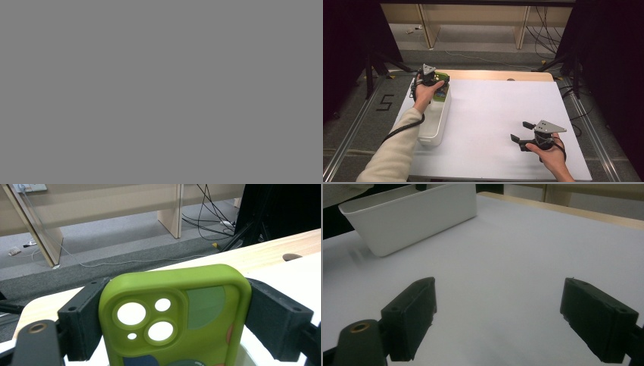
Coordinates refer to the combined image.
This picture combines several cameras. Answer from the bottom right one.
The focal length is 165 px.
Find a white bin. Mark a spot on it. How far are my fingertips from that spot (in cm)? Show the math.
Where the fingertips would meet: at (496, 284), depth: about 11.2 cm
White bin: at (417, 215), depth: about 33.5 cm
Ahead = object depth - fingertip depth = 33.5 - 11.2 = 22.3 cm
Right of the fingertips: about -14.4 cm
Down from the fingertips: about -12.8 cm
Distance = sqrt(ahead^2 + right^2 + down^2) = sqrt(22.3^2 + (-14.4)^2 + (-12.8)^2) = 29.5 cm
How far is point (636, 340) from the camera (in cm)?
6.3
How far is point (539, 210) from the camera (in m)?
0.428
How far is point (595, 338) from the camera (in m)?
0.075
